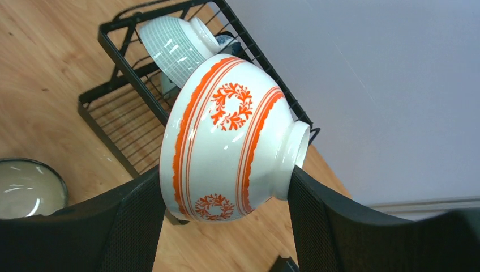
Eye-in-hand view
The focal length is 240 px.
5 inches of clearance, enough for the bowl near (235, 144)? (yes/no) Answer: yes
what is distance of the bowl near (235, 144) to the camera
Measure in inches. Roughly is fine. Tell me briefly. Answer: I'd say 5 inches.
